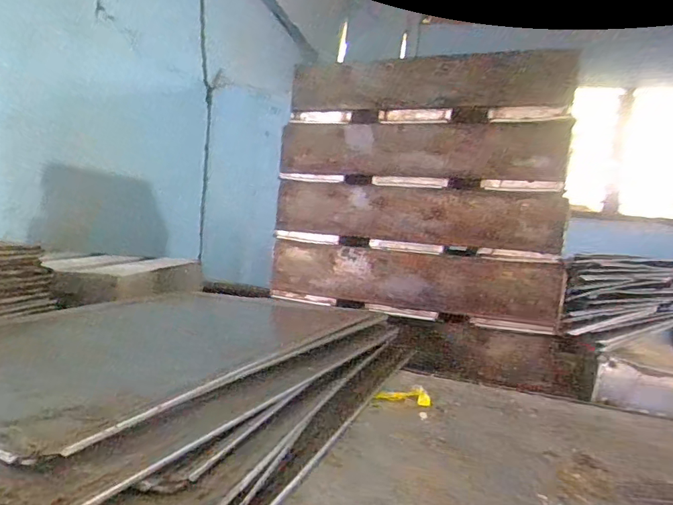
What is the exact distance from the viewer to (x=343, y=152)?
28.19 inches

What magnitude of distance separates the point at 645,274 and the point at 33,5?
3.955 feet

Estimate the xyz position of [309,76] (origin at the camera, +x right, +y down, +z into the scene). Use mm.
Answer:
(-43, -276, 754)

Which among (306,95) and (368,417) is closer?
(368,417)

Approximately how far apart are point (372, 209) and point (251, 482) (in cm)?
50.0

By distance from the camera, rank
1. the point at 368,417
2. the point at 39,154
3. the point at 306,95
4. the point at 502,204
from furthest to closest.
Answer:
the point at 39,154 → the point at 306,95 → the point at 502,204 → the point at 368,417

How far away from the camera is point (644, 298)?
2.064ft

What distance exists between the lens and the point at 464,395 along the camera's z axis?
1.541 ft

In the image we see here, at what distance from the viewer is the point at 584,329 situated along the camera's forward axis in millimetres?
647

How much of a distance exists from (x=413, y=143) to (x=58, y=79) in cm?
90.5

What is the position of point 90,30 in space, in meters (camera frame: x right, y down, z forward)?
(-0.610, -0.551, 1.142)

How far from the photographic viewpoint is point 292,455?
310 mm

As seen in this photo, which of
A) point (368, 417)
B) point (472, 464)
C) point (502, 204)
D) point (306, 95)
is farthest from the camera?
point (306, 95)

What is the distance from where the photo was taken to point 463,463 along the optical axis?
1.122ft

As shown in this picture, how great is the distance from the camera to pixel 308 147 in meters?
0.730

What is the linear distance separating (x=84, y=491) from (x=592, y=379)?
0.599m

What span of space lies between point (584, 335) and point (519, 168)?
0.230 metres

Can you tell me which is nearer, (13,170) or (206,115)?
(13,170)

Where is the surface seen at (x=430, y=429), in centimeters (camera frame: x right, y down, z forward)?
(7.3, 14.0, 38.9)

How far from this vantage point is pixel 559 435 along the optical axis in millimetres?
396

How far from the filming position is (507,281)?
0.661 metres

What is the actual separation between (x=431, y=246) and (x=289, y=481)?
45.1 centimetres

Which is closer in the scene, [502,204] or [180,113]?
[502,204]
